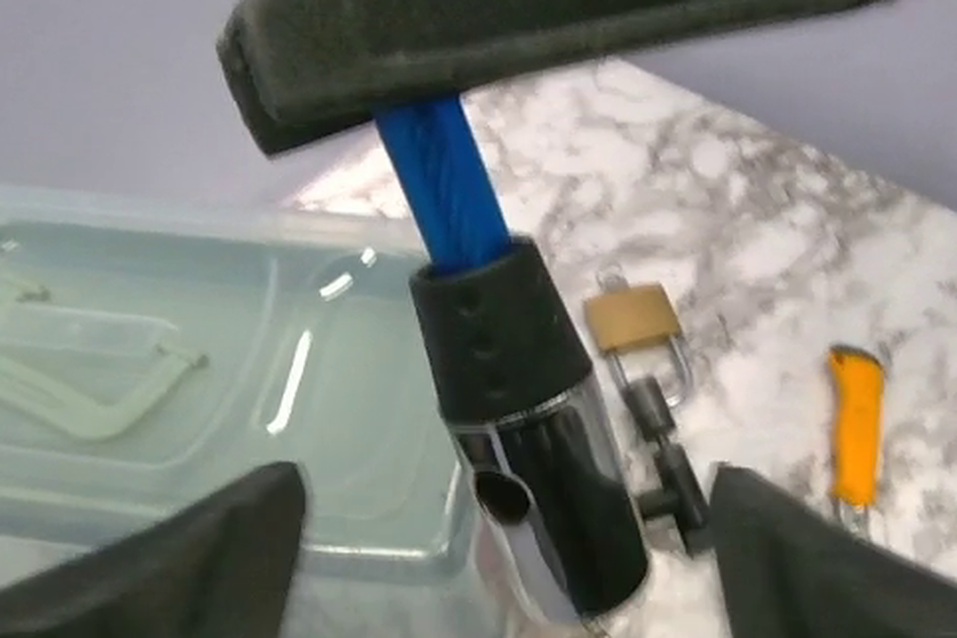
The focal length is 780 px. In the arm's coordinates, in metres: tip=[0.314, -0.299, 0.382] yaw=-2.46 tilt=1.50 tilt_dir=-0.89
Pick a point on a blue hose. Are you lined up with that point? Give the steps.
Blue hose: at (426, 135)
Going straight down, the gripper lands at: (506, 486)
Error right in the image ≈ -0.007 m
Error up in the image ≈ 0.016 m
Image right, in the arm's axes = (cos(yaw), sin(yaw)) = (cos(-2.46), sin(-2.46)) = (-0.777, -0.630)
Image up, in the arm's axes = (-sin(yaw), cos(yaw)) = (0.630, -0.777)
Move = error right × image right + error up × image up = -0.007 × (-0.777, -0.630) + 0.016 × (0.630, -0.777) = (0.016, -0.008) m
Goal = tip + move = (0.314, -0.299) + (0.016, -0.008) = (0.330, -0.307) m
Distance to move = √(0.016² + (-0.008)²) = 0.018 m
Lined up (within 0.02 m)? 0.018 < 0.02, so yes
